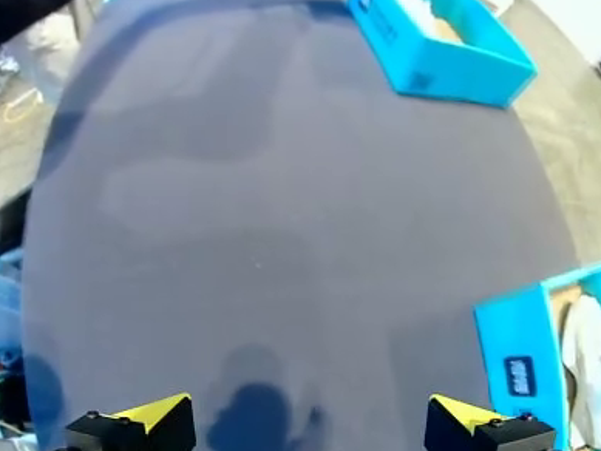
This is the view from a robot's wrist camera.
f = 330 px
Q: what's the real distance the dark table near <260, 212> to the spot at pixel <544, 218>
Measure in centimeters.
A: 52.7 centimeters
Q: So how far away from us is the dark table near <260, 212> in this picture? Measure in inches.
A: 16.7 inches
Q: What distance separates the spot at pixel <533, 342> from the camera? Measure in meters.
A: 0.288 meters
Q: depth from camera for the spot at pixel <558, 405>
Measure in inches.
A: 9.2 inches
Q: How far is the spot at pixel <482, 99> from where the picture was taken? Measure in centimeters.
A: 58.4 centimeters
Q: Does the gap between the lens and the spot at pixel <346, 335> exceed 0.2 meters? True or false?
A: true
